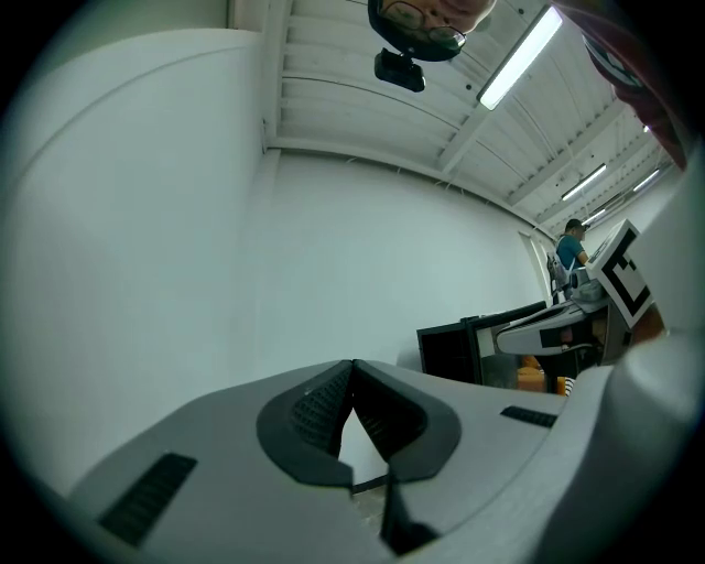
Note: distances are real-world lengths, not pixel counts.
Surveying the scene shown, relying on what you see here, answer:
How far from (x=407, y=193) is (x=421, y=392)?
214.7cm

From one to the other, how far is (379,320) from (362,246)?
611 mm

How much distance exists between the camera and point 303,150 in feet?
5.19

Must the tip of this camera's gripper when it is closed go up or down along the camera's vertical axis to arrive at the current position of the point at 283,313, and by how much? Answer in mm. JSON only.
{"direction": "down", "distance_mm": 158}

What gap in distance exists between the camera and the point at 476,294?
1554 millimetres

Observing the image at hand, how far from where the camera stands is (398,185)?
5.917 feet

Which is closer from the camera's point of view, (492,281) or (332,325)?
(332,325)

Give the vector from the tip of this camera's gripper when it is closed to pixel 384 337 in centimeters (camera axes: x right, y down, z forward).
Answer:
(23.7, 35.9, 103.7)

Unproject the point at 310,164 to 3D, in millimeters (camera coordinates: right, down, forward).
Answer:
(-435, -1237, 1539)

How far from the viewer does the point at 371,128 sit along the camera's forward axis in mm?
1530

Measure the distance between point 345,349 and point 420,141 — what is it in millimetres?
2529

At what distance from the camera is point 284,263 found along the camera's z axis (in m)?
1.12

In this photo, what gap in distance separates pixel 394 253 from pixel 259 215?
115.7cm

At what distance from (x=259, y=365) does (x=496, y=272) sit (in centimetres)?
272.8

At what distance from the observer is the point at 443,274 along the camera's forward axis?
151.2 cm

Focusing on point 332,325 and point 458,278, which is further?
point 458,278

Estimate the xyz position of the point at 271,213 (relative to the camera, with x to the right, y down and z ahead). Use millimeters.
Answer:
(-645, -548, 1224)

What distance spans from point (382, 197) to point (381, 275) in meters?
0.91

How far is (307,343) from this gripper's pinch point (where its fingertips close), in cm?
99.2

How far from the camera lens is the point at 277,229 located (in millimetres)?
1191

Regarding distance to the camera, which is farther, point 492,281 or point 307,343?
point 492,281

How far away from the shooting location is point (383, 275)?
1.32 meters

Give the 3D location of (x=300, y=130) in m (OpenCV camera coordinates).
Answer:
(-0.572, -1.694, 1.454)

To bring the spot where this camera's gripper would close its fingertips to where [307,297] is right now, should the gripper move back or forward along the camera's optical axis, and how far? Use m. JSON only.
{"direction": "forward", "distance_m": 0.983}

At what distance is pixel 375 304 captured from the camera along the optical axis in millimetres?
1216

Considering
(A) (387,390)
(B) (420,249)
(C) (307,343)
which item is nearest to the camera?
(A) (387,390)

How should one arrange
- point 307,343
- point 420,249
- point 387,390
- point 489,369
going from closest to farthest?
point 387,390 → point 489,369 → point 307,343 → point 420,249
